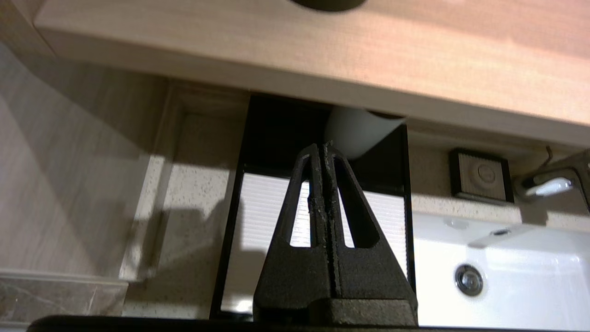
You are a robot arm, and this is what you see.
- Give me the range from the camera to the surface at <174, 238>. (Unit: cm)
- About 36.8 cm from the camera.
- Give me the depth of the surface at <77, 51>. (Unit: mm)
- Around 130 mm.
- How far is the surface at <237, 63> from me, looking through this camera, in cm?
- Somewhere near 13.0 cm.
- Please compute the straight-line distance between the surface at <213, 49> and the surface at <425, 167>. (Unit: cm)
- ~43.5 cm
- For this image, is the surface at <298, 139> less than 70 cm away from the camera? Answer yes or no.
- yes
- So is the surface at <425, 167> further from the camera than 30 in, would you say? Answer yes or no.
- no
